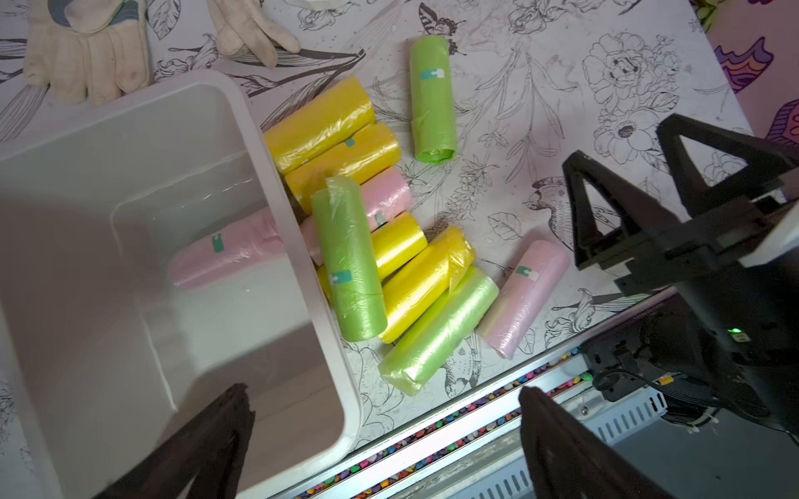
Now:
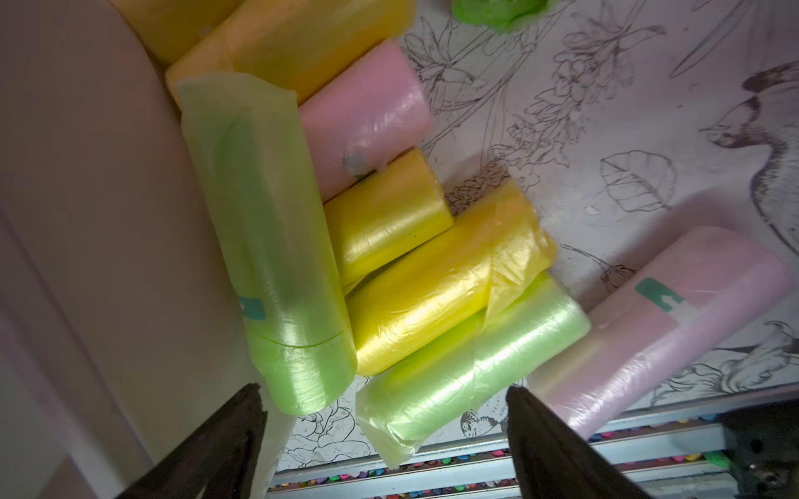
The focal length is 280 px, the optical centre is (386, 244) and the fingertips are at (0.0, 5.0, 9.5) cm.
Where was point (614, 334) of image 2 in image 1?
[510, 294]
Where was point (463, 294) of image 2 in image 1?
[438, 277]
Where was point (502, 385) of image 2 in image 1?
[465, 330]
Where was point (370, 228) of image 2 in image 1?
[389, 247]
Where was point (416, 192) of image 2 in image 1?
[409, 230]
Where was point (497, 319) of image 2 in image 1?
[455, 292]
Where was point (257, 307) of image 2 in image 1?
[347, 274]
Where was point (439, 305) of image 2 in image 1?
[427, 287]
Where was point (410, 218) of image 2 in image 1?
[409, 242]
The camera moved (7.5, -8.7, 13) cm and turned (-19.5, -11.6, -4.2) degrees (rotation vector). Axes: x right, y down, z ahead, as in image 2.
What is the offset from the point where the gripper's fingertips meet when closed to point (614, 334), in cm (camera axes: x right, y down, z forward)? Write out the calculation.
Match in image 1: (510, 294)
Lens distortion: small
With the camera's turn undone = (510, 294) rotated by (19.5, 11.6, 4.2) degrees = (583, 210)
Disparity in y = 210 − 334 = -124 px
Pixels from centre = 210 − 244 = -34 px
Depth = (focal length × move down − pixels from centre × move ahead) / disparity = (280 × (-8.7) − (-34) × 13) / (-124) = (-2436 − (-442)) / (-124) = -1994 / (-124) = 16.1 cm
Right of the camera ≈ 13.2 cm
Down from the camera ≈ 4.8 cm
From the fingertips = (right, down, depth) − fingertips = (13.2, 4.8, 16.1) − (0.0, 5.0, 9.5) = (13.2, -0.2, 6.6) cm
Is that point where the fingertips would close? no
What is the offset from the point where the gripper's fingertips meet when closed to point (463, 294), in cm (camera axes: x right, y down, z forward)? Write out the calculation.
Match in image 1: (438, 277)
Lens distortion: small
With the camera's turn undone = (438, 277) rotated by (19.5, 11.6, 4.2) degrees = (503, 186)
Disparity in y = 186 − 294 = -108 px
Pixels from centre = 186 − 244 = -58 px
Depth = (focal length × move down − pixels from centre × move ahead) / disparity = (280 × (-8.7) − (-58) × 13) / (-108) = (-2436 − (-754)) / (-108) = -1682 / (-108) = 15.6 cm
Right of the camera ≈ 4.3 cm
Down from the camera ≈ 2.6 cm
From the fingertips = (right, down, depth) − fingertips = (4.3, 2.6, 15.6) − (0.0, 5.0, 9.5) = (4.3, -2.4, 6.1) cm
Is that point where the fingertips would close? no
